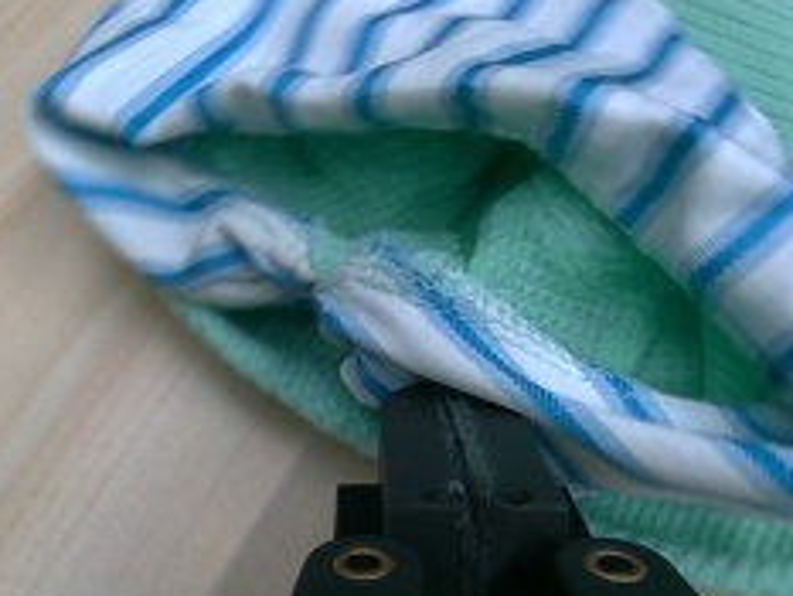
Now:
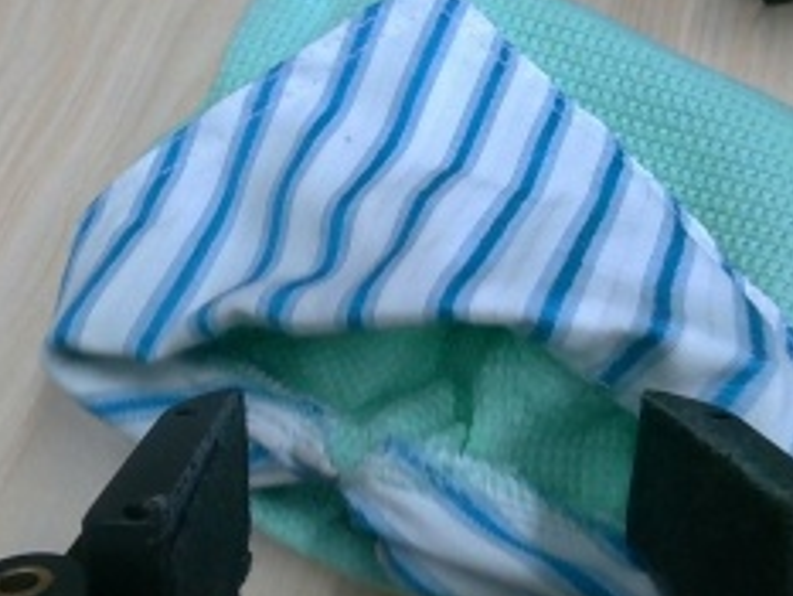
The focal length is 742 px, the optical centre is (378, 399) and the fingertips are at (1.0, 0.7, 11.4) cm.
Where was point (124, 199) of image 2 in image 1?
out of view
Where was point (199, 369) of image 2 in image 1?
[191, 176]
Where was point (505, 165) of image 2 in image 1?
[553, 21]
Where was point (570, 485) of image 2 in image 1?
[576, 338]
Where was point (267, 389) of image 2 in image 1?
[259, 198]
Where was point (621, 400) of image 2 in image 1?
[644, 240]
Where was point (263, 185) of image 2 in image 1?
[300, 3]
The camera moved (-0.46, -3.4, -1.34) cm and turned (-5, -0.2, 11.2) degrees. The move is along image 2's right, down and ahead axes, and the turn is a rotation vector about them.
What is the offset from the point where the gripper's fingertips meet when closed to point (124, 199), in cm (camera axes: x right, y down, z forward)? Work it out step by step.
In image 1: out of view, so can't triangulate
Estimated depth ≈ 12.3 cm
Right of the camera = (x - centre x) × depth / focal length = (124 - 378) × 12.3 / 742 = -4.2 cm
Down from the camera = (y - centre y) × depth / focal length = (199 - 399) × 12.3 / 742 = -3.3 cm
Offset = (right, down, depth) - fingertips = (-4.2, -3.3, 12.3) - (1.0, 0.7, 11.4) = (-5.2, -4.0, 0.9) cm
Between the fingers? no
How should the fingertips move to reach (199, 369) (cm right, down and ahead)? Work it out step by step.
In image 1: (191, 176)
Lens distortion: small
Without the rotation = (191, 176) rotated by (5, 0.2, -11.2) degrees = (141, 146)
Parallax in y = 146 - 369 = -223 px
Pixels from centre = 146 - 399 = -253 px
Depth = (focal length × move down - pixels from centre × move ahead) / parallax = (742 × (-3.4) - (-253) × (-1.34)) / (-223) = (-2522.8 - 339.02) / (-223) = -2861.82 / (-223) = 12.8 cm
Right of the camera = (x - centre x) × depth / focal length = (199 - 378) × 12.8 / 742 = -3.1 cm
Down from the camera = (y - centre y) × depth / focal length = (369 - 399) × 12.8 / 742 = -0.5 cm
Offset = (right, down, depth) - fingertips = (-3.1, -0.5, 12.8) - (1.0, 0.7, 11.4) = (-4.1, -1.2, 1.4) cm
Between the fingers? no
